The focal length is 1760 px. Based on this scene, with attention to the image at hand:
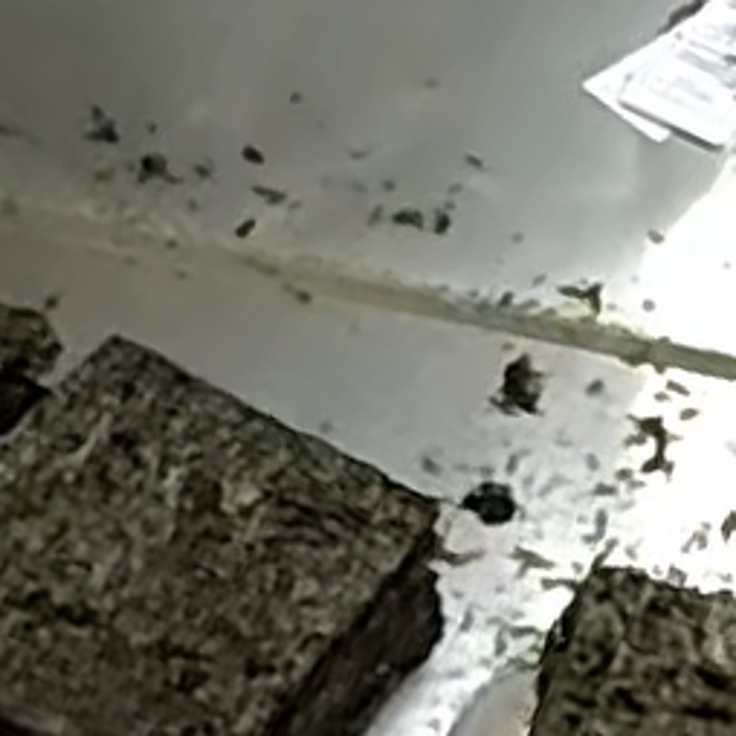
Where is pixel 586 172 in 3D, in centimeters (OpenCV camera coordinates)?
(13.3, -11.9, 106.7)

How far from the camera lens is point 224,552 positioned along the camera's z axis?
0.795m

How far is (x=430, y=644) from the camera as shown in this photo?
2.810 ft

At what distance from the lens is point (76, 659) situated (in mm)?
772

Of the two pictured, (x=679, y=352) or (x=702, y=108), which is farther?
(x=702, y=108)

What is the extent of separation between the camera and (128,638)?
2.547 ft

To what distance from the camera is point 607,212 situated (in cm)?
104.8

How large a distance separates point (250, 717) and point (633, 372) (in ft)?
1.062

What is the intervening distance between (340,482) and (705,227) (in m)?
0.344

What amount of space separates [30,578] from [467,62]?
491 mm

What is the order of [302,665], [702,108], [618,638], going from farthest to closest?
[702,108], [302,665], [618,638]

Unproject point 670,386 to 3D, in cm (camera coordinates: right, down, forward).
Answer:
(16.5, 1.0, 95.5)

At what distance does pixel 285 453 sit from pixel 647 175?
358 mm

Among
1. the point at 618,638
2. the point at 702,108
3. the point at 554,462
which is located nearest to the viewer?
the point at 618,638

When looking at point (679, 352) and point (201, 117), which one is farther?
point (201, 117)

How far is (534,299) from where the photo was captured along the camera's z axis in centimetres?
100.7

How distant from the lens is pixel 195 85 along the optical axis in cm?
113.4

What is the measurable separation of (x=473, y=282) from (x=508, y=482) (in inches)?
5.84

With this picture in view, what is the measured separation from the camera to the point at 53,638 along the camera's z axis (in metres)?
0.780

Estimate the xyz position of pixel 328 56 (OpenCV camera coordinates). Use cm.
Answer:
(-2.5, -20.1, 113.6)

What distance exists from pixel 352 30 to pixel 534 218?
0.201 m

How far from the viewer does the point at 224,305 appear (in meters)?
1.012
